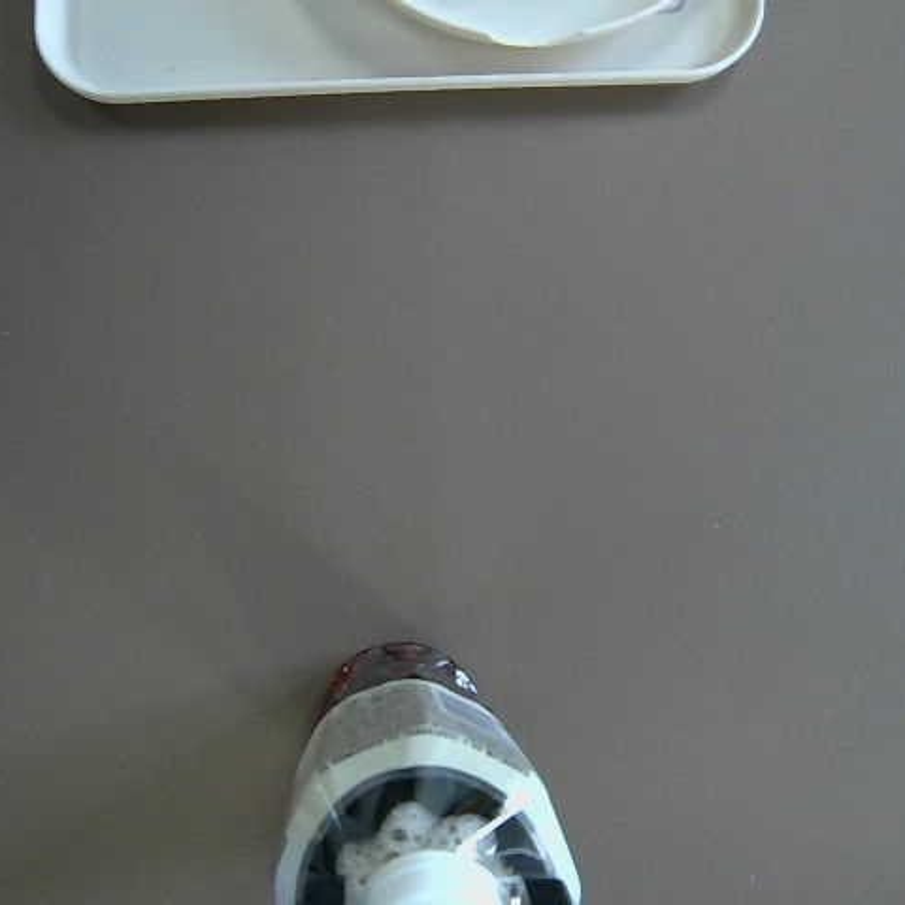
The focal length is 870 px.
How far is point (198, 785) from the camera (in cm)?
34.4
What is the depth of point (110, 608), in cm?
35.2
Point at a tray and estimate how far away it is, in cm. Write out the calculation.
Location: (119, 51)
Edge pixels: (40, 51), (743, 51)
Span in the image = 743 − 40 = 703 px
Actual span ≈ 29.4 cm
Depth = focal length × actual span ÷ span in the image = 870 × 29.4 ÷ 703 = 36.4 cm
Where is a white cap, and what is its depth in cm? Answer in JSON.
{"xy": [421, 877], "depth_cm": 15.1}
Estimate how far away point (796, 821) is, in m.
0.336
